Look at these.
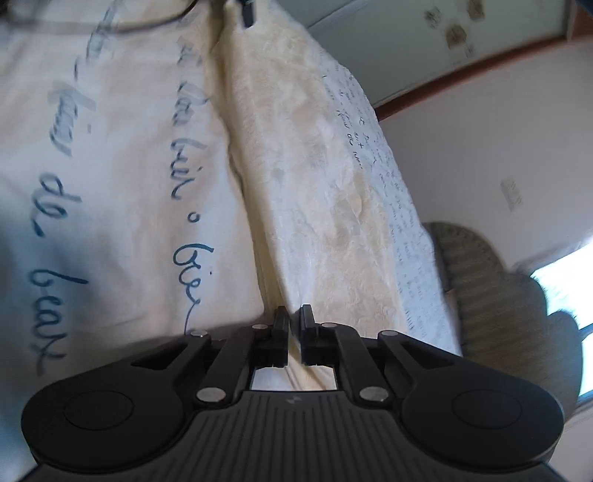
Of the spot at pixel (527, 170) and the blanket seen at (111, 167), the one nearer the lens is the blanket seen at (111, 167).
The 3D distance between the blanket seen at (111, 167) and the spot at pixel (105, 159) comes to 5 mm.
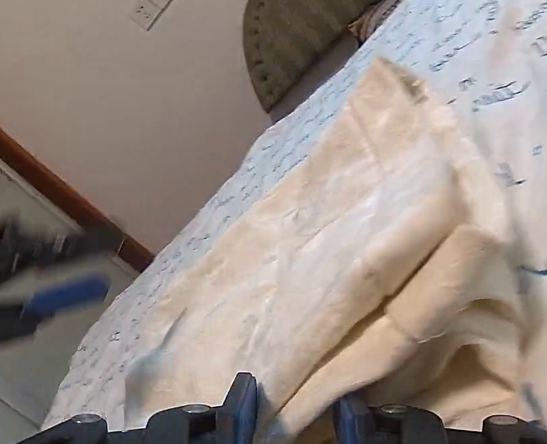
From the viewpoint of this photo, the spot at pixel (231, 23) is 1523 mm away.
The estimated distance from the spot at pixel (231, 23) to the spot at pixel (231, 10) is 45 mm.
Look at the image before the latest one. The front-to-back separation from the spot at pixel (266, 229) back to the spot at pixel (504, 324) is 1018 mm.
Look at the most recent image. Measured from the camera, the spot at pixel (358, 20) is 1419 mm away.
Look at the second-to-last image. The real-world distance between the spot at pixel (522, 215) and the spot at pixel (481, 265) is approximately 383 mm.
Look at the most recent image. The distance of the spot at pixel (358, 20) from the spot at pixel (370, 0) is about 78 mm.
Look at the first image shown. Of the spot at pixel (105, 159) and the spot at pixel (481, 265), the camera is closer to the spot at pixel (105, 159).
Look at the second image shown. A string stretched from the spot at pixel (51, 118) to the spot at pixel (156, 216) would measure 565 mm.
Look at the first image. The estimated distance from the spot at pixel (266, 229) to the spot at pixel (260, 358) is 67 mm.
